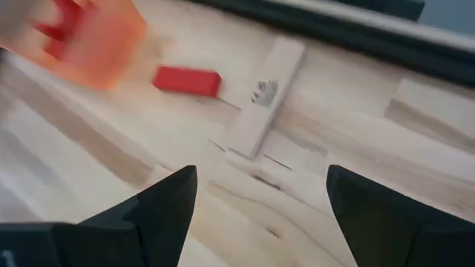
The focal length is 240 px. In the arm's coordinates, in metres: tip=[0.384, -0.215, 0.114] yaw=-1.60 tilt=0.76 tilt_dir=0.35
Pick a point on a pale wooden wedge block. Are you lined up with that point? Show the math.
Pale wooden wedge block: at (283, 60)
Spot straight below the gripper: (296, 197)
Gap right in the picture ≈ -0.002 m
Gap up in the picture ≈ 0.132 m
Picture right, in the arm's axes = (cos(yaw), sin(yaw)) = (cos(-1.60), sin(-1.60)) = (-0.029, -1.000)
Picture up, in the arm's axes = (-sin(yaw), cos(yaw)) = (1.000, -0.029)
Move = gap right × picture right + gap up × picture up = -0.002 × (-0.029, -1.000) + 0.132 × (1.000, -0.029) = (0.132, -0.002) m
Target = tip + move = (0.384, -0.215) + (0.132, -0.002) = (0.516, -0.217) m
Length of the move = √(0.132² + (-0.002)²) = 0.132 m
Lined up (within 0.02 m)? 0.132 ≥ 0.02, so no
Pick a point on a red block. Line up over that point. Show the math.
Red block: at (183, 80)
Spot straight below the gripper: (296, 197)
Gap right in the picture ≈ -0.110 m
Gap up in the picture ≈ 0.124 m
Picture right, in the arm's axes = (cos(yaw), sin(yaw)) = (cos(-1.60), sin(-1.60)) = (-0.029, -1.000)
Picture up, in the arm's axes = (-sin(yaw), cos(yaw)) = (1.000, -0.029)
Move = gap right × picture right + gap up × picture up = -0.110 × (-0.029, -1.000) + 0.124 × (1.000, -0.029) = (0.127, 0.106) m
Target = tip + move = (0.384, -0.215) + (0.127, 0.106) = (0.511, -0.109) m
Length of the move = √(0.127² + 0.106²) = 0.165 m
Lined up to begin with (within 0.02 m)? 0.165 ≥ 0.02, so no
